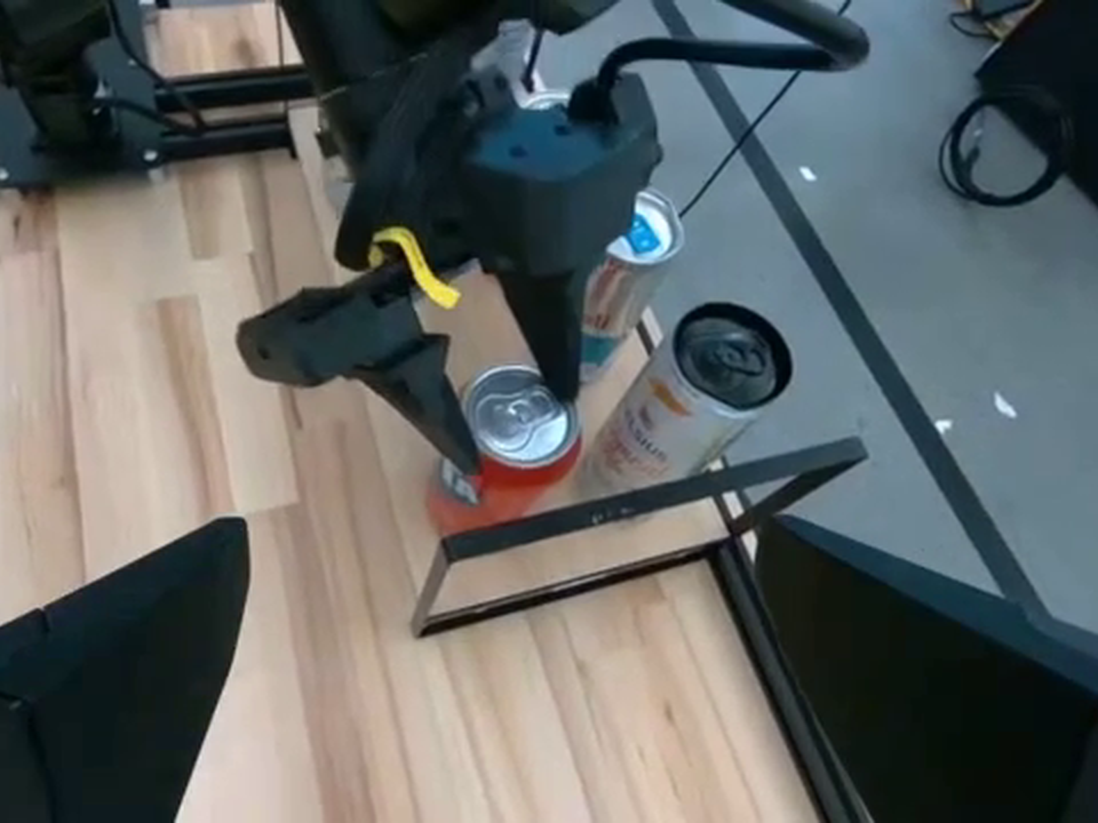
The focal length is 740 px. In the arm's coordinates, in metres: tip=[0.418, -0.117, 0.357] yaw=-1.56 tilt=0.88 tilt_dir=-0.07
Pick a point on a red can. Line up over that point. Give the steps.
Red can: at (522, 421)
Where the gripper would land: (397, 756)
Error right in the picture ≈ 0.043 m
Error up in the picture ≈ 0.127 m
Picture right, in the arm's axes = (cos(yaw), sin(yaw)) = (cos(-1.56), sin(-1.56)) = (0.011, -1.000)
Picture up, in the arm's axes = (-sin(yaw), cos(yaw)) = (1.000, 0.011)
Move = error right × picture right + error up × picture up = 0.043 × (0.011, -1.000) + 0.127 × (1.000, 0.011) = (0.127, -0.042) m
New position = tip + move = (0.418, -0.117) + (0.127, -0.042) = (0.545, -0.159) m
Distance to move = √(0.127² + (-0.042)²) = 0.134 m
Lined up to begin with (within 0.02 m)? 0.134 ≥ 0.02, so no
